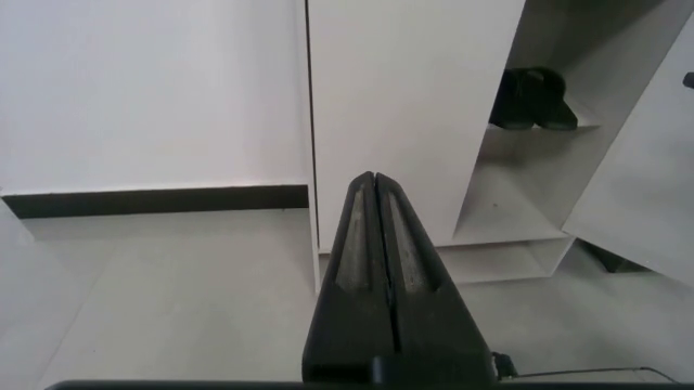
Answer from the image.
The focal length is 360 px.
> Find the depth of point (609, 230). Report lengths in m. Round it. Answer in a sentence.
The z-distance from the camera to point (609, 230) is 0.38 metres.
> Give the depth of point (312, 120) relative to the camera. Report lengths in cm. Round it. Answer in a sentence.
Point (312, 120) sits 27 centimetres from the camera.
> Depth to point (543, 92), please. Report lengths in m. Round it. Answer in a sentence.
The depth of point (543, 92) is 0.37 metres.
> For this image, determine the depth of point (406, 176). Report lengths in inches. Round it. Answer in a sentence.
Along the camera's viewing axis, point (406, 176) is 13 inches out.
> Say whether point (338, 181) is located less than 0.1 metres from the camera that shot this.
No
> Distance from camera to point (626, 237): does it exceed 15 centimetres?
Yes
